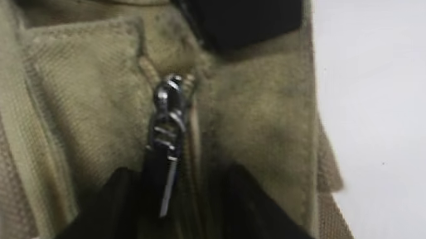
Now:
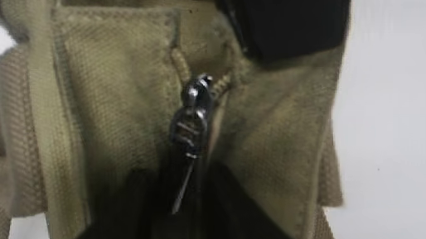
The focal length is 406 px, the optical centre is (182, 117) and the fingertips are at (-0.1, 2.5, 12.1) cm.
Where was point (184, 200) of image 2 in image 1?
[173, 202]
